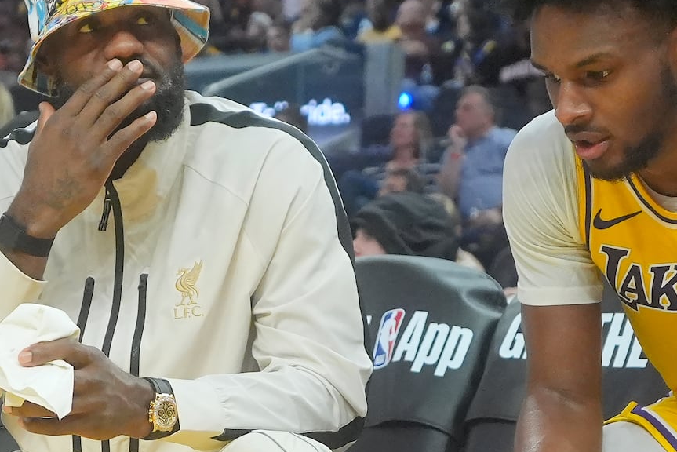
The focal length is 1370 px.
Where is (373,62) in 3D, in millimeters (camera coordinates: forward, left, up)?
(6806, -175, 808)

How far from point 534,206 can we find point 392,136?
13.9 ft

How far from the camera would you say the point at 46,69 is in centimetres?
238

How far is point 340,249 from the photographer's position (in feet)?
7.49

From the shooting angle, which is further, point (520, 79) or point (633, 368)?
point (520, 79)

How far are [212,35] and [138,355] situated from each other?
6331 millimetres

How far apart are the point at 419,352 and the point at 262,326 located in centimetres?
69

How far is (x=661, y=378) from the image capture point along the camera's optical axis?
2614 mm

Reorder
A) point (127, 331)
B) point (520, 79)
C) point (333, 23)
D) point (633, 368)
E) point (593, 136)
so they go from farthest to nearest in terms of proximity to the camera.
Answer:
point (333, 23) → point (520, 79) → point (633, 368) → point (127, 331) → point (593, 136)

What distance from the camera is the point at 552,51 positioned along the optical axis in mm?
1829

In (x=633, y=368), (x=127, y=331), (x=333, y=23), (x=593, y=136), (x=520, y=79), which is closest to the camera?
(x=593, y=136)

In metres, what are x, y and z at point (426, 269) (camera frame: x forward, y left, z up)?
(2.98, -0.19, -0.09)

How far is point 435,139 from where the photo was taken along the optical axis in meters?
6.13

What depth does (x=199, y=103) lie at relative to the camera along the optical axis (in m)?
2.46

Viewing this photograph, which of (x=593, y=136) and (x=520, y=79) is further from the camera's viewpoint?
(x=520, y=79)

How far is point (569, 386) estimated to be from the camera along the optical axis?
1997 millimetres

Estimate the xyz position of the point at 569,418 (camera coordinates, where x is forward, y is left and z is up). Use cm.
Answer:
(197, -33, -28)

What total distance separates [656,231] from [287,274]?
621 mm

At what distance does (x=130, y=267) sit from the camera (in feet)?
7.50

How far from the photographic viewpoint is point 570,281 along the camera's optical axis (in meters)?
2.03

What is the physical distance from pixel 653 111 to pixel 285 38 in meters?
6.31

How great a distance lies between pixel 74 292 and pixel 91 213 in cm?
14
